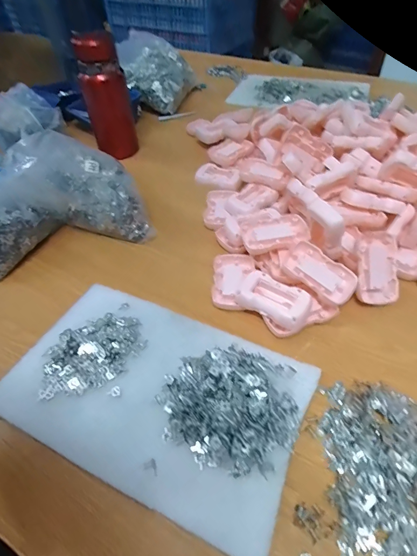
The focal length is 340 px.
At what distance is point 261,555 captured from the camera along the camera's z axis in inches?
10.69

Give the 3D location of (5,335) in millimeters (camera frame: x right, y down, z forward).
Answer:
(-256, 72, 435)

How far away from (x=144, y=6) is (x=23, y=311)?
2634 millimetres

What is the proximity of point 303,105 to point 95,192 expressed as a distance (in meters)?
0.47

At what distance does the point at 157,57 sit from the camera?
0.89 m

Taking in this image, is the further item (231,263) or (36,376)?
(231,263)

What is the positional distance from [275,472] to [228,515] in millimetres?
52

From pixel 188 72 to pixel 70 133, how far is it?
34.4 cm

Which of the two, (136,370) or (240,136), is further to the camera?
(240,136)

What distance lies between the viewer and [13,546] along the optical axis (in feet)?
0.94

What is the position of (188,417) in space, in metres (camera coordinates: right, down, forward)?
(-0.018, 0.130, 0.322)

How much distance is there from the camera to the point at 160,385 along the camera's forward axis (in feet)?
1.17

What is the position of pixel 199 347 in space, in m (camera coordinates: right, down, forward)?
(-0.011, 0.078, 0.388)

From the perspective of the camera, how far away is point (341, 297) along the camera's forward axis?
0.43m

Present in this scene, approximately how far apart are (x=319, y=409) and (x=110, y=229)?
0.39 meters

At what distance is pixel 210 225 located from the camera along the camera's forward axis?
54.9 centimetres

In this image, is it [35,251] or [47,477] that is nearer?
[47,477]

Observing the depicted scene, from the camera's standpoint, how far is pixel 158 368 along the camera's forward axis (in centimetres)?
36.9

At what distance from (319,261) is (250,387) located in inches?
7.58

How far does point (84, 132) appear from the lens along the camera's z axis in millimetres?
914

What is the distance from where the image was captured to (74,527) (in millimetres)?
292

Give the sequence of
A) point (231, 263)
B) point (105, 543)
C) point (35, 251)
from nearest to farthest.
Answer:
point (105, 543) < point (231, 263) < point (35, 251)

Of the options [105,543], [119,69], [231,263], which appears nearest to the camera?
[105,543]
